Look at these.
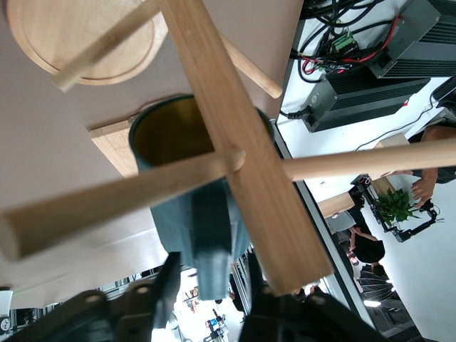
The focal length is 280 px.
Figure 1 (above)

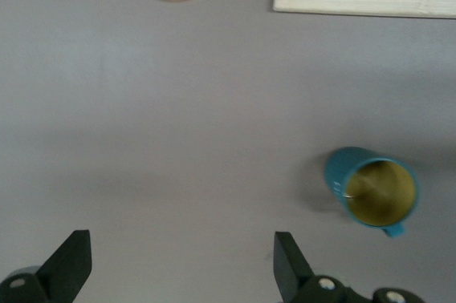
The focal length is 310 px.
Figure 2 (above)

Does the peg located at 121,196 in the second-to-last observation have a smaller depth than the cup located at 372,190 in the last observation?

Yep

